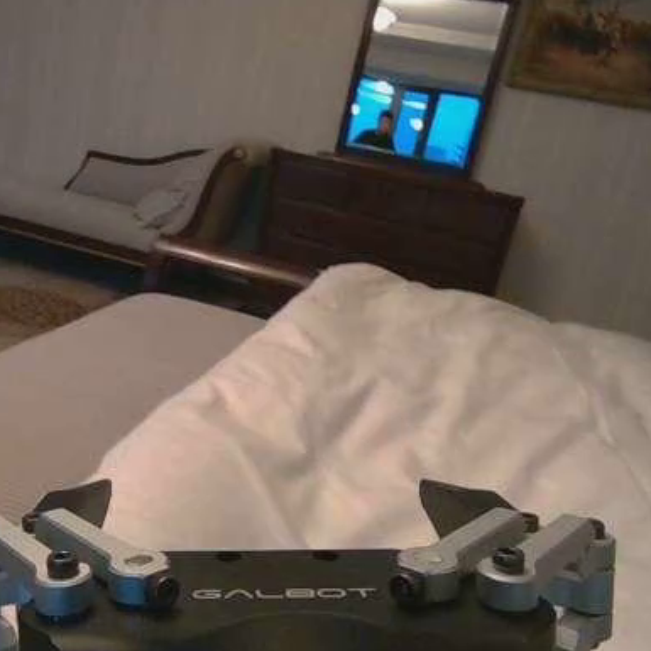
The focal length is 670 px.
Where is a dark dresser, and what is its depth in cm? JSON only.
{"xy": [440, 230], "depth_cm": 302.3}
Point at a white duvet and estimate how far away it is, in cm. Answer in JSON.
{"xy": [384, 382], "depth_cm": 83.1}
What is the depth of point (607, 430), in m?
0.83
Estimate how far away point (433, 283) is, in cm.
308.8
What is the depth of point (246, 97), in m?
3.62
